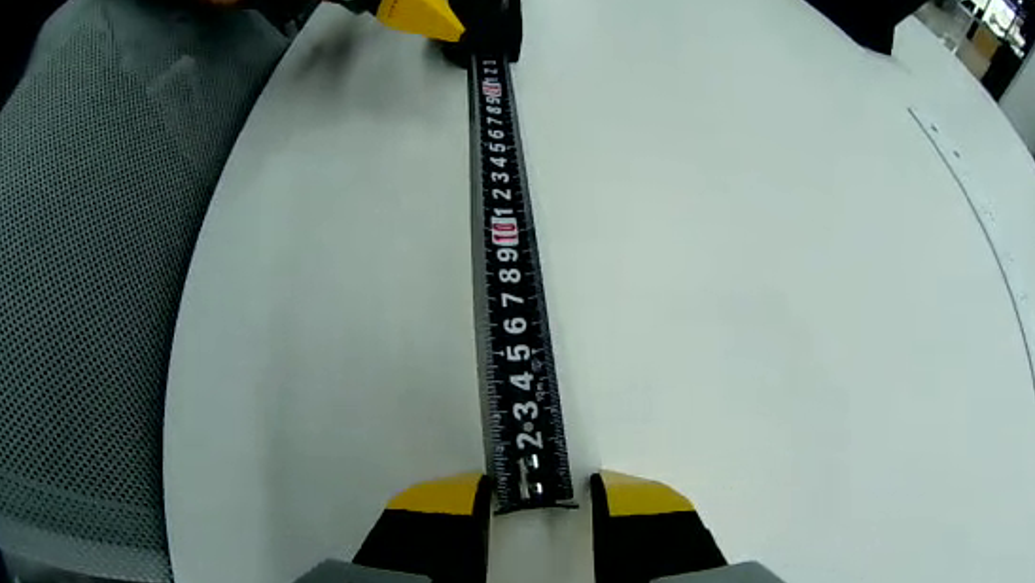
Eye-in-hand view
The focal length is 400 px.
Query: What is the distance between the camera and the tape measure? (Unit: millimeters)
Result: About 120 millimetres.
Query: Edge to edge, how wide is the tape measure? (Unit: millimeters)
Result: About 23 millimetres.
